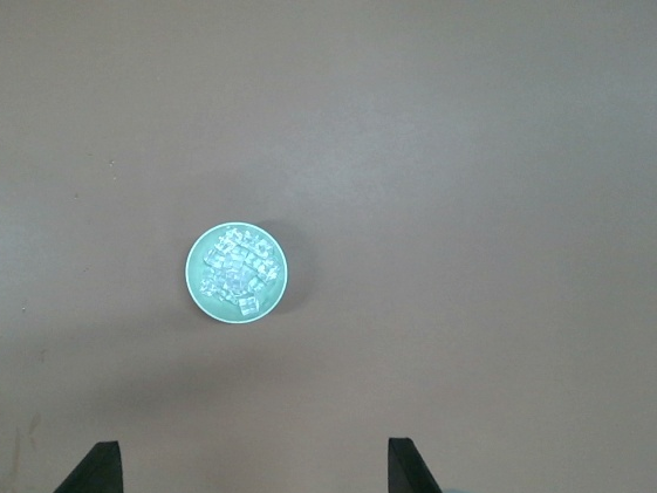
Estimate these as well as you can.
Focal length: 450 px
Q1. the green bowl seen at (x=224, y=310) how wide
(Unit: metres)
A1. 0.136

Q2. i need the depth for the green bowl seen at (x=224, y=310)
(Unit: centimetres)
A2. 61.6

